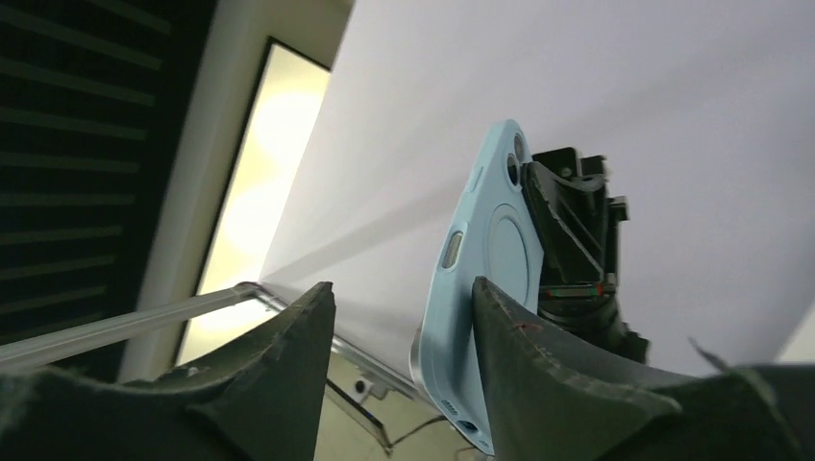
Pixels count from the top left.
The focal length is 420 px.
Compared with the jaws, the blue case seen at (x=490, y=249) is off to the right.
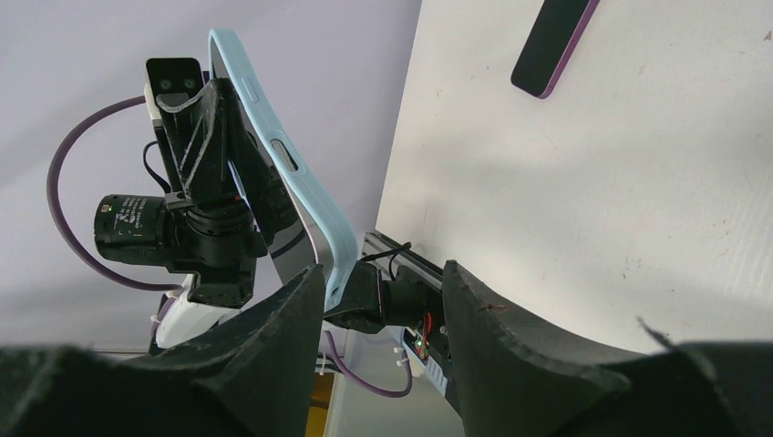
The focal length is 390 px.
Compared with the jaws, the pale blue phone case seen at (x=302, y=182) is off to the left.
